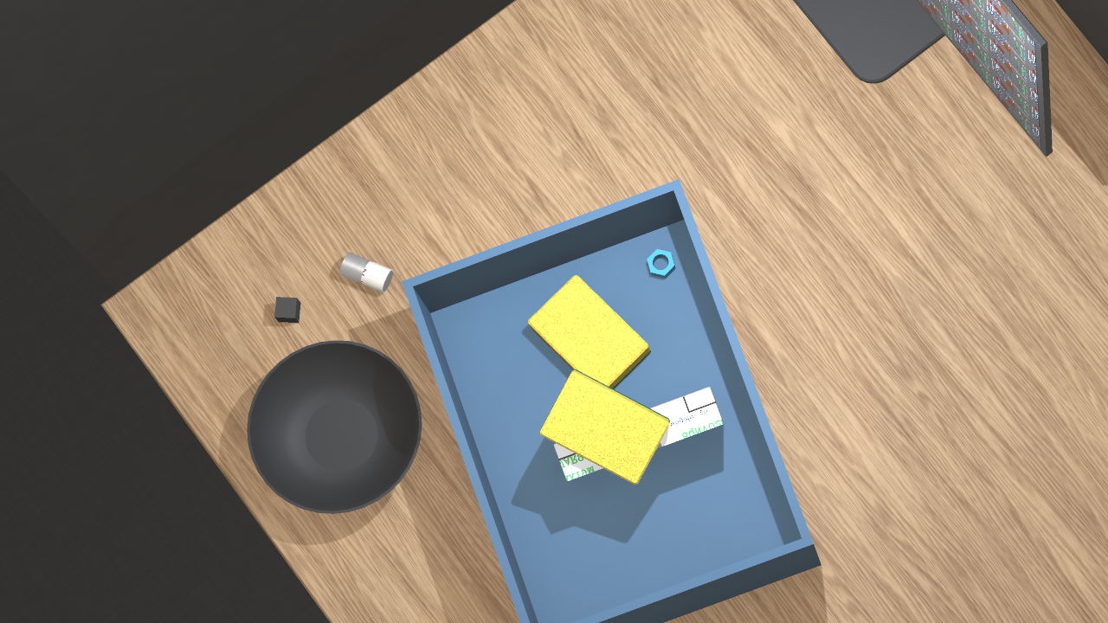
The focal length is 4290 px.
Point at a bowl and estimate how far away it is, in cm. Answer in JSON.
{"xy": [334, 427], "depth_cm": 444.8}
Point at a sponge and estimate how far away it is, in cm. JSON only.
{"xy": [589, 334], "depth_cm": 441.0}
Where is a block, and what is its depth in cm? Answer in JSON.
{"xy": [287, 310], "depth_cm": 446.5}
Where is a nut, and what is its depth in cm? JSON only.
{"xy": [666, 270], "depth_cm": 443.0}
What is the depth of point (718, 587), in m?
4.287
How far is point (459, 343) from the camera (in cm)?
445.4
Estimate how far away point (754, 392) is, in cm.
428.3
